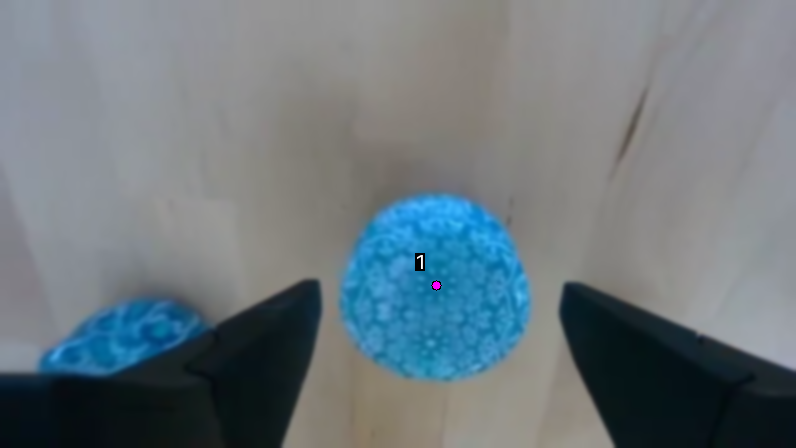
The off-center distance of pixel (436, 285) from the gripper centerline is 0.1 centimeters left.
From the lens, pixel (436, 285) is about 10.8 centimeters away.
